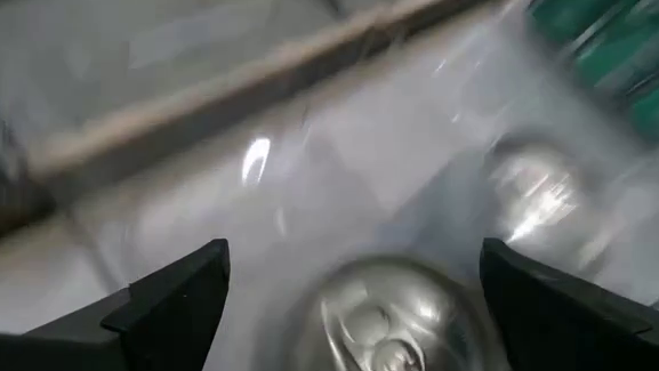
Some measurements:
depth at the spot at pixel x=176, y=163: 234 mm
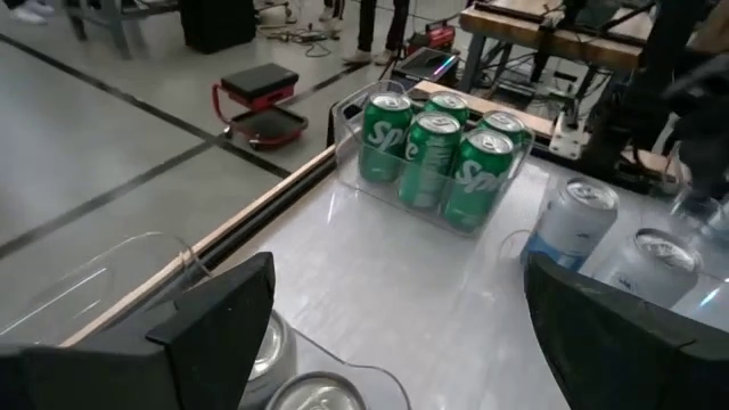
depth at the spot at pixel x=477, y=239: 503 mm
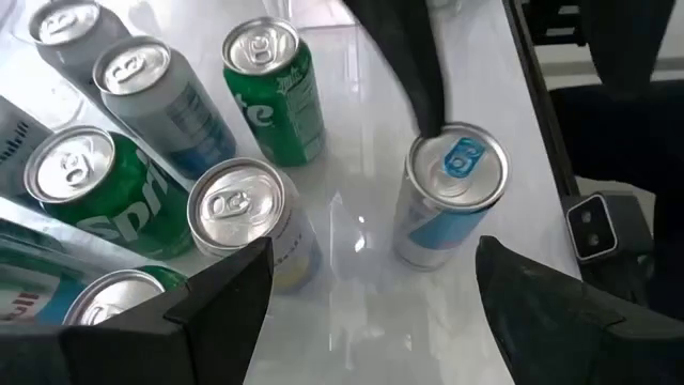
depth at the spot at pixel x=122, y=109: 236 mm
